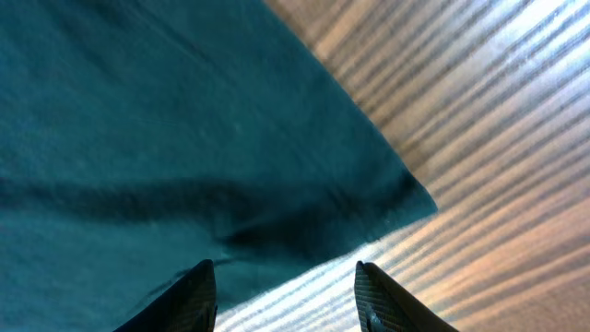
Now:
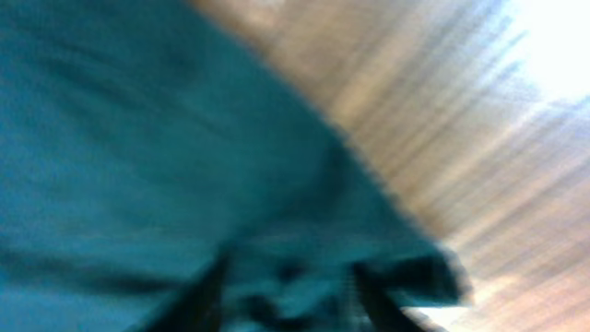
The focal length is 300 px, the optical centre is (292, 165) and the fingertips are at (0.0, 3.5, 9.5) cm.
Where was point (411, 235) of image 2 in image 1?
[391, 159]
